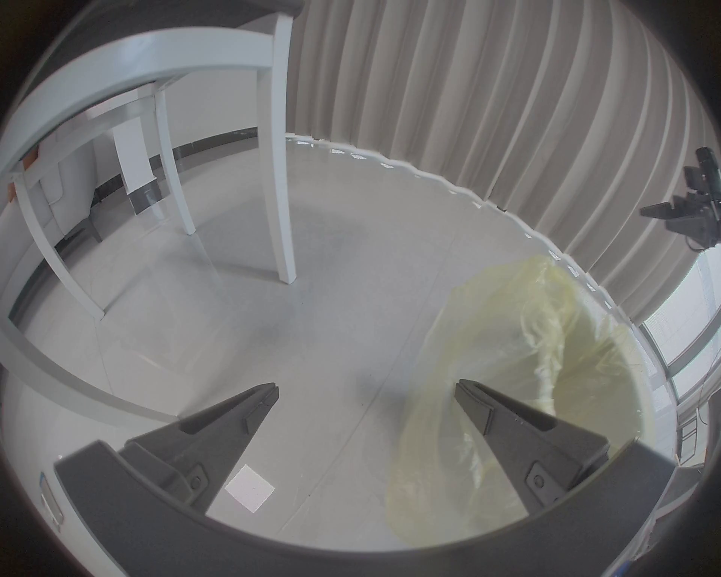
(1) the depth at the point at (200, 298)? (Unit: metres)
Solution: 0.325
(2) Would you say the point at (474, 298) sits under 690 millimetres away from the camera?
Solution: yep
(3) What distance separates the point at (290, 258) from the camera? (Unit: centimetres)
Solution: 34.8
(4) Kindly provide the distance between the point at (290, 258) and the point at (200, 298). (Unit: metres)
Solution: 0.209
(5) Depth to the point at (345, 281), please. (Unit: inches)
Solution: 16.4
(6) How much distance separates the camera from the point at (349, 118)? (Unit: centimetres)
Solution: 106.0
